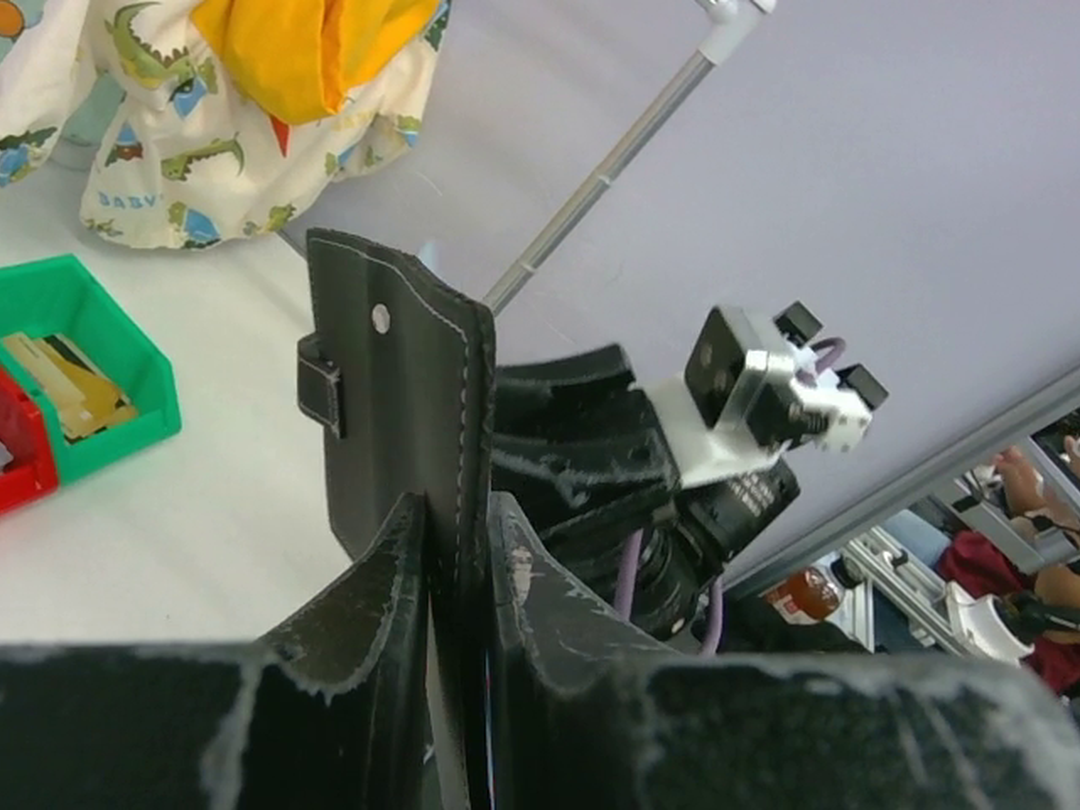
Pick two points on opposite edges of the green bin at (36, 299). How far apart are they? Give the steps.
Physical size ~ 18.1 cm
Edge pixels: (14, 266), (133, 451)
Size in pixels = sqrt((133 - 14)**2 + (451 - 266)**2) = 220 px
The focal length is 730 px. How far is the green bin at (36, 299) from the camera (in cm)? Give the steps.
Distance = focal length * physical size / size in pixels = 730 * 18.1 / 220 = 60.1 cm
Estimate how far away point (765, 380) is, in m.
0.28
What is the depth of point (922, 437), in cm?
80.3
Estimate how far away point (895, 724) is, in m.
0.03
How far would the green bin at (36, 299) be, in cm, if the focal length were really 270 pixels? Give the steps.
Distance = focal length * physical size / size in pixels = 270 * 18.1 / 220 = 22.2 cm
